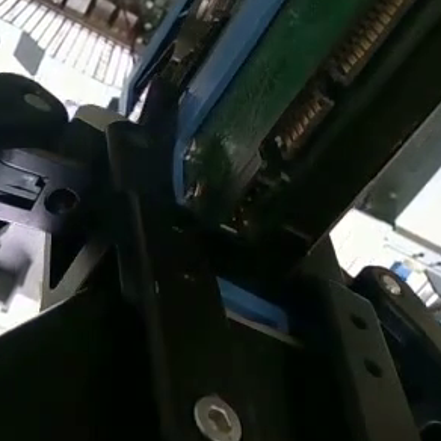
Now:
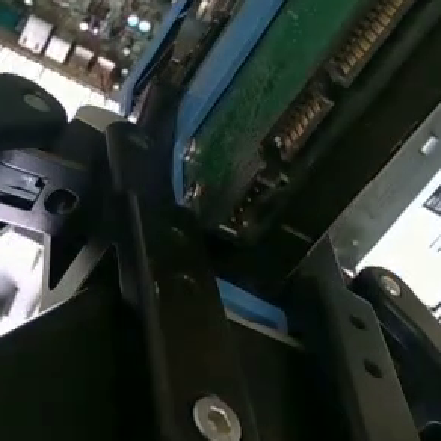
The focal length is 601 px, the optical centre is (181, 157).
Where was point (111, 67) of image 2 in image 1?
[133, 20]
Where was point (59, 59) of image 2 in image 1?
[81, 10]
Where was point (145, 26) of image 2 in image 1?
out of view
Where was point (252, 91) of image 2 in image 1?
on the gripper
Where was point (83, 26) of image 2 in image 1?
out of view
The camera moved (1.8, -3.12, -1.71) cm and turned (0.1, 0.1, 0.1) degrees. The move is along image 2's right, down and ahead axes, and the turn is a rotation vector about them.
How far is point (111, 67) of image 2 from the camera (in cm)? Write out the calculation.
Same point in image 1: (133, 20)
Lens distortion: small
Corrected for the turn = (133, 20) rotated by (-0.1, -0.1, -0.1) degrees = (132, 21)
Parallax in y = 21 - 67 = -46 px
Pixels from centre = 21 - 157 = -136 px
Depth = (focal length · move down - pixels from centre · move ahead) / parallax = (601 · (-3.12) - (-136) · (-1.71)) / (-46) = (-1875.12 - 232.56) / (-46) = -2107.68 / (-46) = 45.8 cm
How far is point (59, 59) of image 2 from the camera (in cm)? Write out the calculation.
Same point in image 1: (81, 10)
Lens distortion: small
Corrected for the turn = (81, 10) rotated by (-0.1, -0.1, -0.1) degrees = (80, 11)
Parallax in y = 11 - 59 = -48 px
Pixels from centre = 11 - 157 = -146 px
Depth = (focal length · move down - pixels from centre · move ahead) / parallax = (601 · (-3.12) - (-146) · (-1.71)) / (-48) = (-1875.12 - 249.66) / (-48) = -2124.78 / (-48) = 44.3 cm
